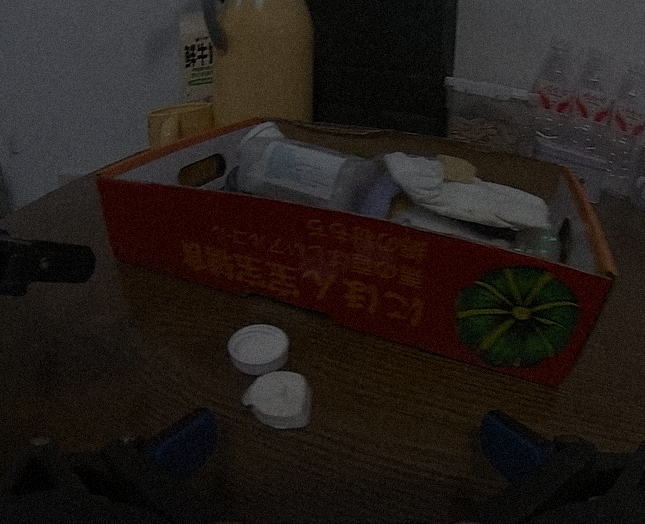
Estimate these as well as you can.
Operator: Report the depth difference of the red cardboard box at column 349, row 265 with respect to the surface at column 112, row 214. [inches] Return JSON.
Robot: {"answer_in": -2.7}
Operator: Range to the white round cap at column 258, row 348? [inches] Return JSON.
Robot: {"answer_in": 7.8}
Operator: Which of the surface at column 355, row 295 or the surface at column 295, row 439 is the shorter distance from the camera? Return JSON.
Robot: {"answer": "surface at column 295, row 439"}
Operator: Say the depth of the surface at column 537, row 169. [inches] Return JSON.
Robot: {"answer_in": 13.1}
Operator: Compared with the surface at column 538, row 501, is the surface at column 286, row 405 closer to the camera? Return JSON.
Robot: {"answer": false}
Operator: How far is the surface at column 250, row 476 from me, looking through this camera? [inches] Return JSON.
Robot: {"answer_in": 5.6}
